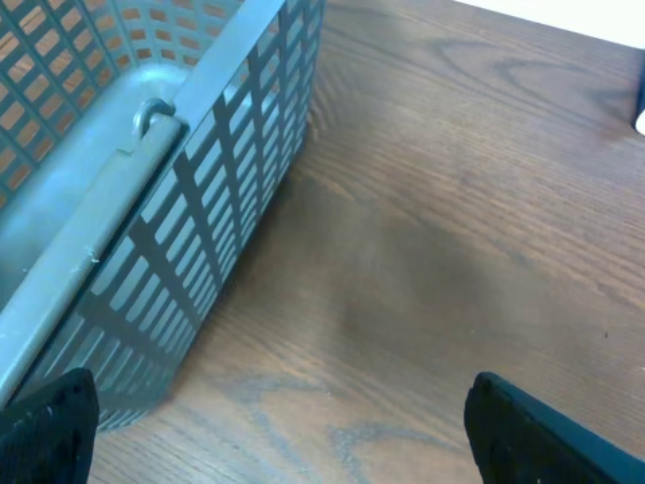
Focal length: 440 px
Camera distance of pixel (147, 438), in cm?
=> 35.0
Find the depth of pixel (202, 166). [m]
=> 0.209
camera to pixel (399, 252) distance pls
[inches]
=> 17.0
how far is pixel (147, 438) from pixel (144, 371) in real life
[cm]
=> 12.1
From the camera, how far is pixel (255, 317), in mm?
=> 398
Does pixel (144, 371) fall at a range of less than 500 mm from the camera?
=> Yes
